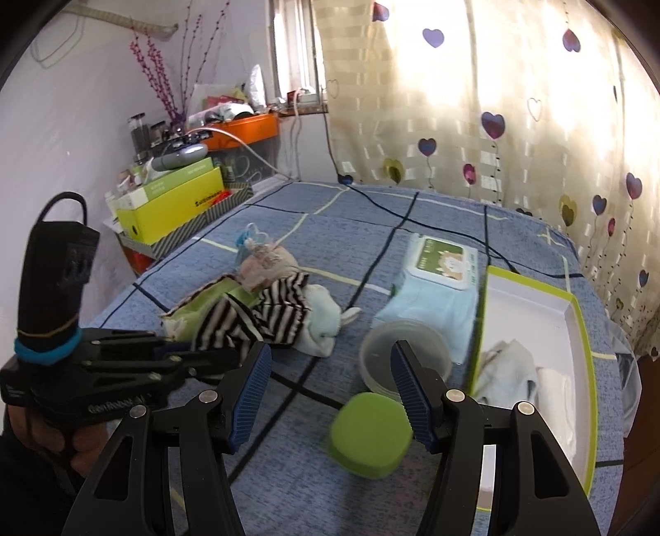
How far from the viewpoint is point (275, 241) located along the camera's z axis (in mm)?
423

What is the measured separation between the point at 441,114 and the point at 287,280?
0.505 m

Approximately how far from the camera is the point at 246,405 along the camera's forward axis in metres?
0.078

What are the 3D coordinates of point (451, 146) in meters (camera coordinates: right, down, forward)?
(0.279, -0.305, 0.471)

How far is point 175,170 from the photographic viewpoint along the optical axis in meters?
0.486

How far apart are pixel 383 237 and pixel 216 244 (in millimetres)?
297

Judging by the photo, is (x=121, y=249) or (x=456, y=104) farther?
(x=121, y=249)

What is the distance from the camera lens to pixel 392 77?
0.417 metres

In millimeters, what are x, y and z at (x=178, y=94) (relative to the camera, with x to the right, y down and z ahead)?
(-568, -701, 634)

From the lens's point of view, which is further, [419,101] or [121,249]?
[121,249]

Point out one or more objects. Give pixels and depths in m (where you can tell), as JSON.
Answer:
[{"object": "pale sock", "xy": [322, 318], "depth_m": 0.229}, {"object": "clear round tub", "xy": [380, 358]}, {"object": "green lid", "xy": [371, 435], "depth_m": 0.131}]

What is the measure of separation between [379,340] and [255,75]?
83.3 centimetres

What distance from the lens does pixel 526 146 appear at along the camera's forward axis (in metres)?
0.362

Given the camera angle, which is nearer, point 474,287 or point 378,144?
point 474,287

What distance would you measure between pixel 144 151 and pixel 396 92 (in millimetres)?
959

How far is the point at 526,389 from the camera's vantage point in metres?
0.145

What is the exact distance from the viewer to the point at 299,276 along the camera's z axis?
0.248 meters

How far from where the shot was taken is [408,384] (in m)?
0.089
